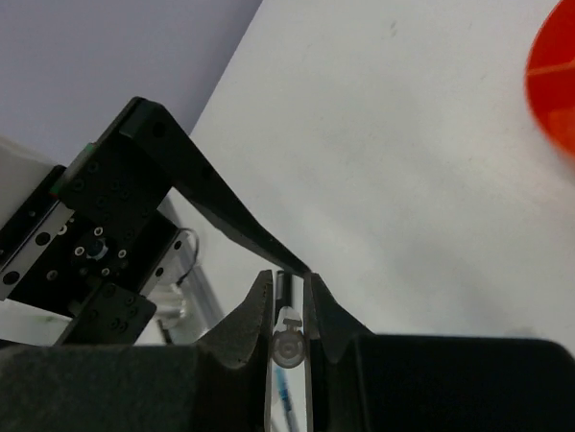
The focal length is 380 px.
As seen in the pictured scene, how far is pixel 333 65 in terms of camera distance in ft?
1.679

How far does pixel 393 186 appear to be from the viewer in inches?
16.32

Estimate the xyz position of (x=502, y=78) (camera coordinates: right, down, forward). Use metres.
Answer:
(0.204, -0.130, 0.353)

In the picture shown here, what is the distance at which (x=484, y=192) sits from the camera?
0.346 meters

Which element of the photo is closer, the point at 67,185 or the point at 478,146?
the point at 67,185

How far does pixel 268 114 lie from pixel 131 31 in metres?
0.277

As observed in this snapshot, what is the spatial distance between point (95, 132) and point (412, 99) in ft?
1.900

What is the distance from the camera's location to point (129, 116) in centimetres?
17.7

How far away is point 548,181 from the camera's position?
312 millimetres

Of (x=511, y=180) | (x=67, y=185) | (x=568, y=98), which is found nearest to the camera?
(x=67, y=185)

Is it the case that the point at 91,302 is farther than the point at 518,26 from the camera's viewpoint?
No

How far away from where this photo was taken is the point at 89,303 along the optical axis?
0.631 ft

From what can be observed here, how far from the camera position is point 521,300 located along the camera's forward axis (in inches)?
12.18

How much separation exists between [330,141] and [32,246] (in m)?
0.382

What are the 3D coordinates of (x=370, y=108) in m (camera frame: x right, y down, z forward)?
(0.100, -0.129, 0.457)

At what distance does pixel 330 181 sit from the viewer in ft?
1.572

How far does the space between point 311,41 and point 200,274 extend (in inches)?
16.14
